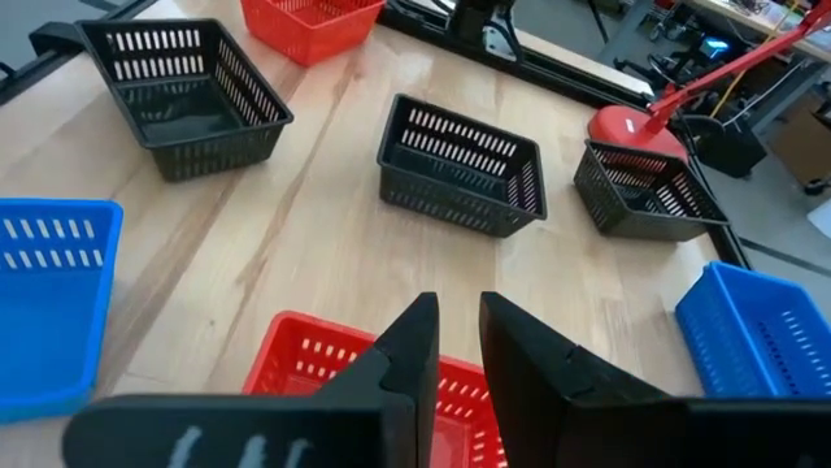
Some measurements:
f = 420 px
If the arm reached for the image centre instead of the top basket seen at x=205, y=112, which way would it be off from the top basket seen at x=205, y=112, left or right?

right

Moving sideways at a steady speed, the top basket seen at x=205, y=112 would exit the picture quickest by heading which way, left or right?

left

